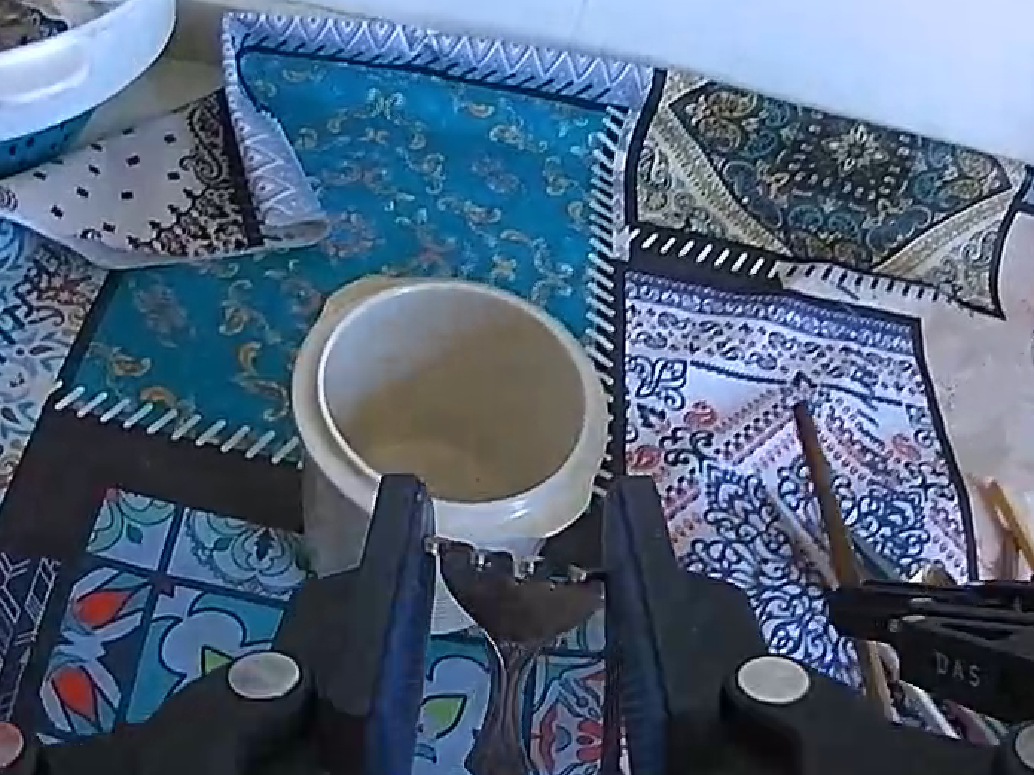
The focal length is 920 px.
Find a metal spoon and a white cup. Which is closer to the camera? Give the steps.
Metal spoon: at (512, 628), depth ≈ 12.7 cm
White cup: at (448, 402), depth ≈ 29.6 cm
Depths: 12.7 < 29.6
Answer: metal spoon
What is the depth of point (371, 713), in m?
0.07
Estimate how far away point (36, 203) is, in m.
0.35
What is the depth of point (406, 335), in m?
0.29
